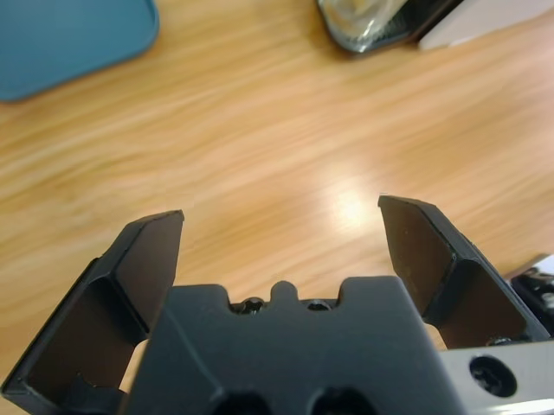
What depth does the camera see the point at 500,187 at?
~289 mm
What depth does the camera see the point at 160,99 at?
~231 mm
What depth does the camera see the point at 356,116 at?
~258 mm
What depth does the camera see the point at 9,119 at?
~213 mm
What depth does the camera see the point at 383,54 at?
~258 mm
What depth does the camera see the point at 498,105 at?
~281 mm
